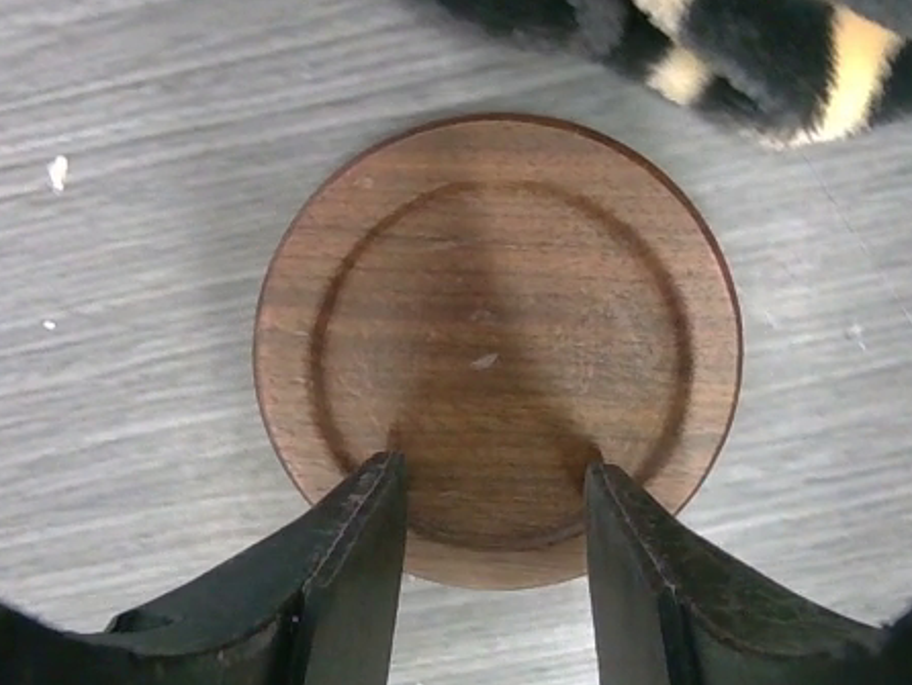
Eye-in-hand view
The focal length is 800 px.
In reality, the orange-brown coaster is 0.088 m wide.
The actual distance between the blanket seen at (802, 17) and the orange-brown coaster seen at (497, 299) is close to 0.065 m.
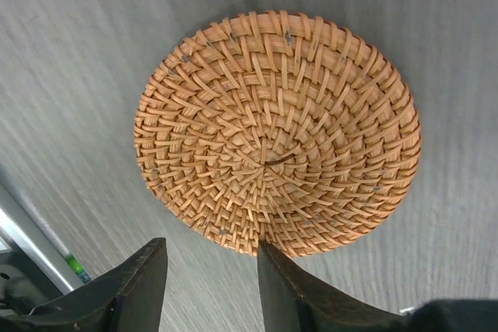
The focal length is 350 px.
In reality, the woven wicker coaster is 0.093 m wide.
